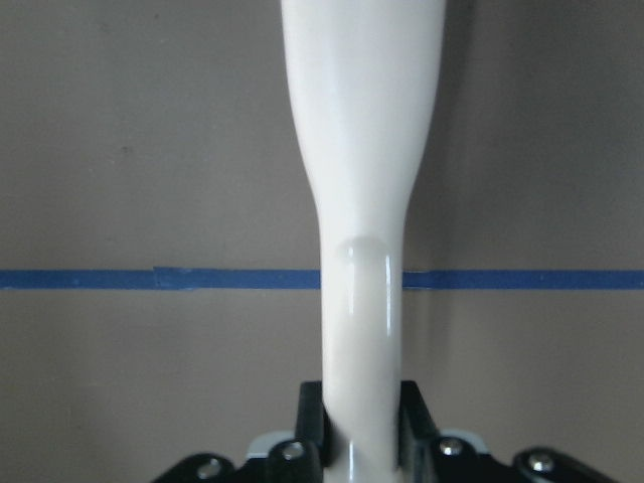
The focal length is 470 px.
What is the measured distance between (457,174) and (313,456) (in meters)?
0.125

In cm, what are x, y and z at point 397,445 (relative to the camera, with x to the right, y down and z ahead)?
(2.1, 6.2, 13.9)

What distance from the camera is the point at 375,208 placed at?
0.414 ft

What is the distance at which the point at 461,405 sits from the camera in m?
0.237

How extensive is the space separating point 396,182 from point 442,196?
0.073m

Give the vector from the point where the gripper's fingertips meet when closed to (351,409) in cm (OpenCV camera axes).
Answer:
(-0.4, -1.2, -2.9)

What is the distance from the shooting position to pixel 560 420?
0.795 feet

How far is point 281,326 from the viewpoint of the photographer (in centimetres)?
21.7

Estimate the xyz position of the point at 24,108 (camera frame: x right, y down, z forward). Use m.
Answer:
(-0.116, -0.050, 0.177)

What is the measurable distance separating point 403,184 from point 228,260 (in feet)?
0.334

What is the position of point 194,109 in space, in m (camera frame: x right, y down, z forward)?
(-0.051, -0.050, 0.179)

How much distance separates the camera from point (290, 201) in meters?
0.194

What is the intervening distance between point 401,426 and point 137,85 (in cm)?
15.1

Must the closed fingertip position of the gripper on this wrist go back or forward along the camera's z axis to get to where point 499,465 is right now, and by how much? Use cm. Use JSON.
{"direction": "back", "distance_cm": 4.7}

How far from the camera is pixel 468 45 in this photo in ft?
0.560

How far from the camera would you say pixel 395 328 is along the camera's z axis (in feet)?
0.433

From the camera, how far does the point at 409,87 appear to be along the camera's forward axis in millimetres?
122

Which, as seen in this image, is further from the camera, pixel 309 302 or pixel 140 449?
pixel 140 449

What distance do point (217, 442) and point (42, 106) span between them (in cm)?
17.9

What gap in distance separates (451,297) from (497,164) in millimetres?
63

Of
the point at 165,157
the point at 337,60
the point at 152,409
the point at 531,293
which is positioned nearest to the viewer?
the point at 337,60

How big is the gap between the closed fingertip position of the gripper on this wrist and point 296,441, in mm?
49

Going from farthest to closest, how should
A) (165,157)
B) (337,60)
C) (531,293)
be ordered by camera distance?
(531,293), (165,157), (337,60)

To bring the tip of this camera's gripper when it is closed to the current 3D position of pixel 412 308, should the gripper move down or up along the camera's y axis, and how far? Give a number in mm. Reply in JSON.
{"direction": "up", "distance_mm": 28}

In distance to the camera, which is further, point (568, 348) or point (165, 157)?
point (568, 348)

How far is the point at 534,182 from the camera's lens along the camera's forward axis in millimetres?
192
